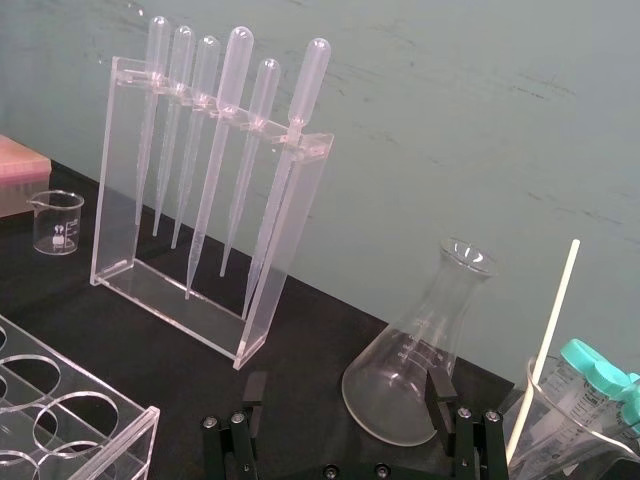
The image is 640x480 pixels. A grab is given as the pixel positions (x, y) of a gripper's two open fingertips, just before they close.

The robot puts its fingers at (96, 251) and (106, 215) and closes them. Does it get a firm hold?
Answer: No

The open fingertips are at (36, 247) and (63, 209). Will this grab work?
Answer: Yes

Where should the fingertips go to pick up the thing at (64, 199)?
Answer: [[14, 226], [94, 229]]

